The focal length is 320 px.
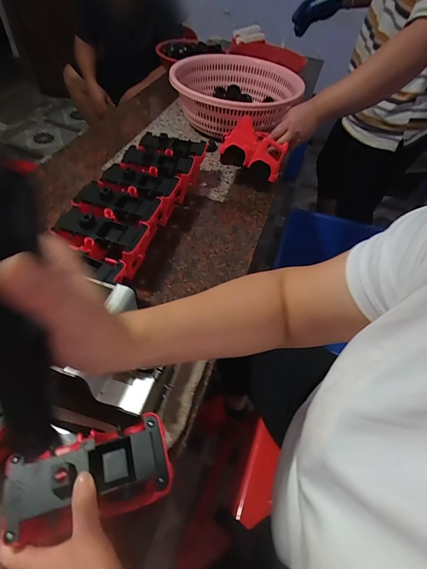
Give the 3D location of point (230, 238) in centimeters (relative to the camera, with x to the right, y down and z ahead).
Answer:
(3.7, -10.0, 69.2)

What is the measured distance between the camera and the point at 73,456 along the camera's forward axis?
1.069 ft

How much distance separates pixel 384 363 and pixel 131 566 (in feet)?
3.04

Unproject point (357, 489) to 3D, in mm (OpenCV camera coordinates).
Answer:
(90, 128, 199)

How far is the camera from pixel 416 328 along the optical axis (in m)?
0.20

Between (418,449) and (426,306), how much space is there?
8.4cm

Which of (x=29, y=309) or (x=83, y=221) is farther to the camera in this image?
(x=83, y=221)

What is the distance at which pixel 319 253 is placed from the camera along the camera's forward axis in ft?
4.28

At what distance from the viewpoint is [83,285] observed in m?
0.19

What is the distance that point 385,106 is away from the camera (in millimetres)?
814

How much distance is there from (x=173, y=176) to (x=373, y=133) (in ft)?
2.06

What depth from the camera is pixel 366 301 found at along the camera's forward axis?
252 mm

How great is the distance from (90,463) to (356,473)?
0.843ft

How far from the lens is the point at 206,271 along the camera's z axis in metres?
0.63

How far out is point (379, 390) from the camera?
0.21m

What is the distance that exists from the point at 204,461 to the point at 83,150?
3.166ft

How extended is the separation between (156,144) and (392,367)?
27.34 inches

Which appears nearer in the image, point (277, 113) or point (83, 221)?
point (83, 221)

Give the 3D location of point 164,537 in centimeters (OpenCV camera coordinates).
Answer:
(-13.1, 67.5, 85.0)

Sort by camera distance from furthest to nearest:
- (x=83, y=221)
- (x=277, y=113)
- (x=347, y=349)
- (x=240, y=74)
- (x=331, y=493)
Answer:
(x=240, y=74) → (x=277, y=113) → (x=83, y=221) → (x=347, y=349) → (x=331, y=493)

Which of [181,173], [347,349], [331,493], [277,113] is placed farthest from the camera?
[277,113]

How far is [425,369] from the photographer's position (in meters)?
0.19

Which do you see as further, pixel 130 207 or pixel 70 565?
pixel 130 207
